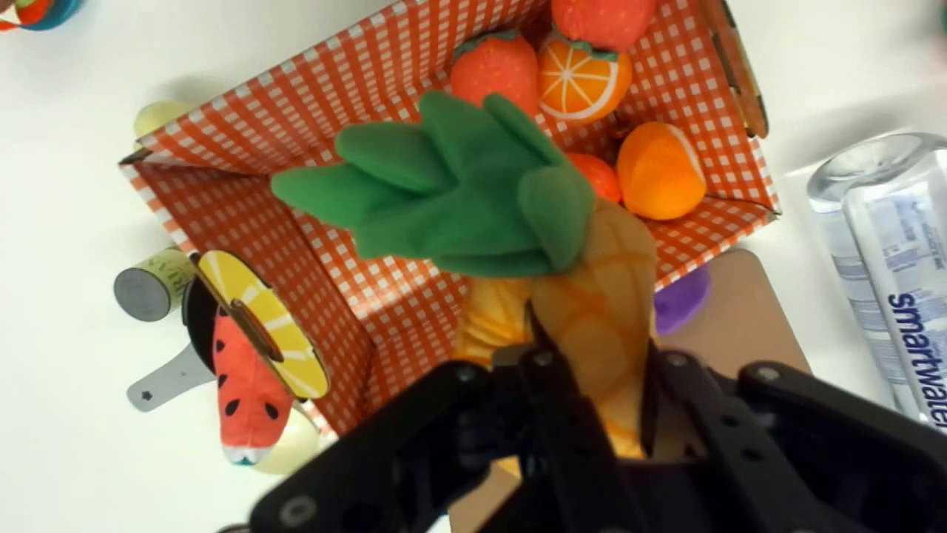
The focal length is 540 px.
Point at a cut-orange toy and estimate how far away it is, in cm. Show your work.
Position in the image: (583, 75)
Opposite edges: (539, 70), (623, 96)
Apparent size = √((623 - 539)² + (96 - 70)²) = 88 px
True size ≈ 4.9 cm
Depth = focal length × true size / apparent size = 540 × 4.9 / 88 = 30.1 cm
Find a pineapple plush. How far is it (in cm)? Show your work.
Position in the image: (455, 189)
Opposite edges: (367, 124), (642, 374)
Apparent size = √((642 - 367)² + (374 - 124)²) = 372 px
True size ≈ 10.1 cm
Depth = focal length × true size / apparent size = 540 × 10.1 / 372 = 14.7 cm
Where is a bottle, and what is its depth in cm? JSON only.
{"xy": [876, 191], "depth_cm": 30.6}
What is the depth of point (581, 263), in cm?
14.8
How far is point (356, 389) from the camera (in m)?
0.310
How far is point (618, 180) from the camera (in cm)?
31.2
